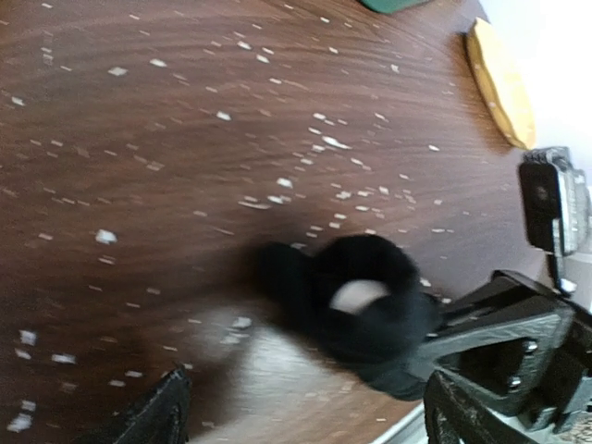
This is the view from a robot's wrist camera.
- lens-to-point at [101, 278] distance: 10 centimetres
- estimated 3D distance, the point at [147, 347] to the point at [393, 97]: 21 centimetres
- the point at [419, 136] observed depth: 21 centimetres
- measured depth of the point at [474, 13]: 37 centimetres
- spatial distance the point at [101, 278] to the point at [217, 133]: 8 centimetres
- depth reading for the point at [203, 381]: 11 centimetres
